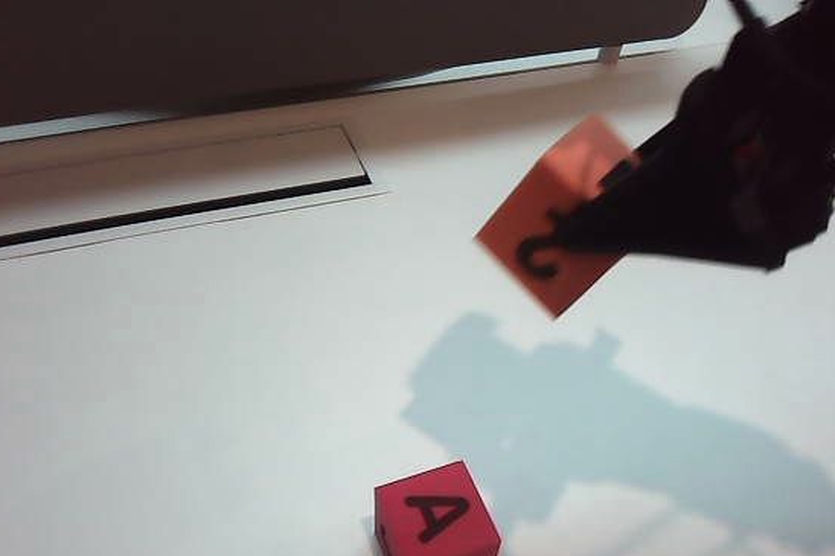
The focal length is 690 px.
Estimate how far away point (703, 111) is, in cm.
20.9
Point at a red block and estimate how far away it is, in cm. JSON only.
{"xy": [439, 540], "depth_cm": 34.4}
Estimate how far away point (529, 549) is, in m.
0.399
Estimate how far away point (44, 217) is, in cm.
55.6
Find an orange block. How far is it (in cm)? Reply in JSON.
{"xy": [567, 174], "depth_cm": 25.9}
